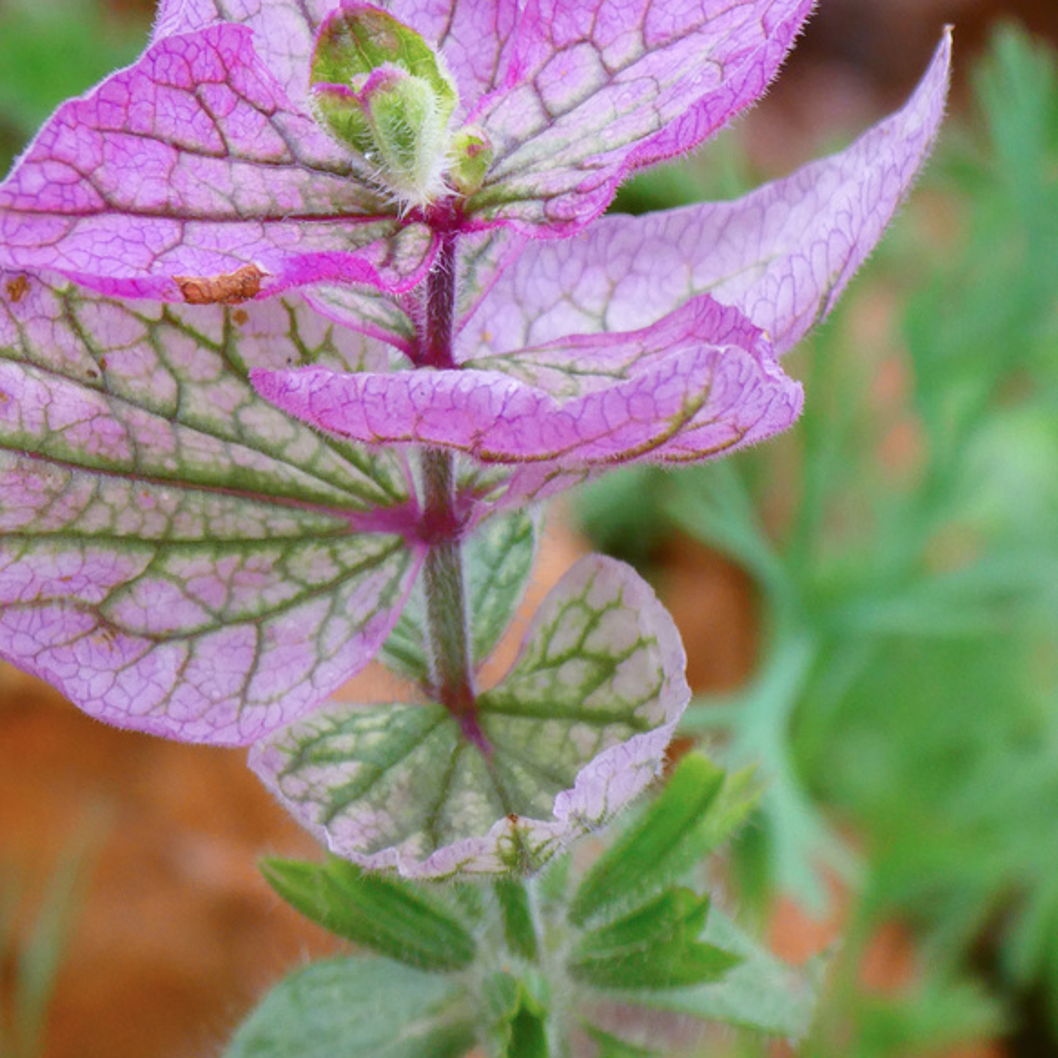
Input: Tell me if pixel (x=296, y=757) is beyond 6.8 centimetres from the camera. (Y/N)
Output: Y
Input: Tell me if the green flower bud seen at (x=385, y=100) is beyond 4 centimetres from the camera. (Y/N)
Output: Y
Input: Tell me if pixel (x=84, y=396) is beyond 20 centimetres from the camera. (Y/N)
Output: N
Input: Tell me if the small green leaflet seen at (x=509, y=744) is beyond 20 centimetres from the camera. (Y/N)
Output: N
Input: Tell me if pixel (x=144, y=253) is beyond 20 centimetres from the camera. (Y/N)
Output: N
